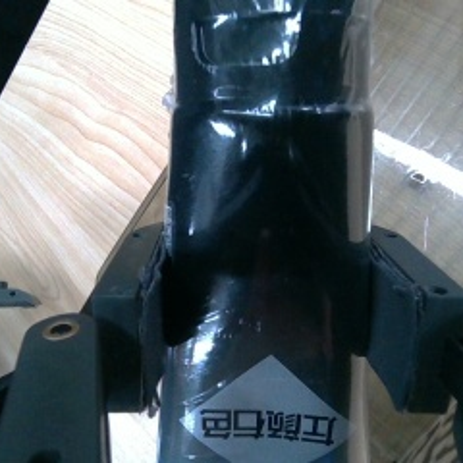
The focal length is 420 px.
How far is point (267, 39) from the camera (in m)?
0.072
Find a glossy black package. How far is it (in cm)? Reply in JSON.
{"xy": [269, 203], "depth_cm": 7.6}
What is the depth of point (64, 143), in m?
0.333
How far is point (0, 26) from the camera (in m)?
1.043
